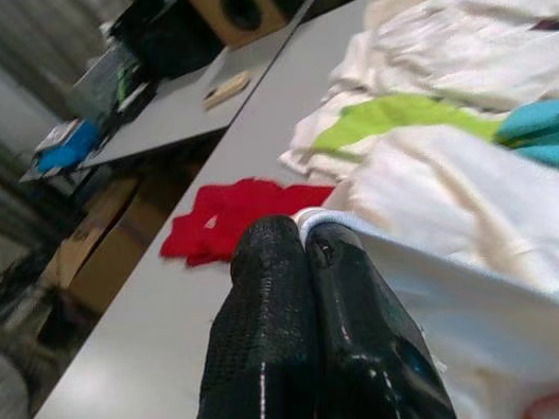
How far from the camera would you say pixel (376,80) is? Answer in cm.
50.8

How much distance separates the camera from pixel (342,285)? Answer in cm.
6.7

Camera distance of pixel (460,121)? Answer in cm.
39.6

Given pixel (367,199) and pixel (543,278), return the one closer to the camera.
pixel (543,278)

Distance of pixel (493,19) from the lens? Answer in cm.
47.0

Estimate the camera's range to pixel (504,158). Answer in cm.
25.7

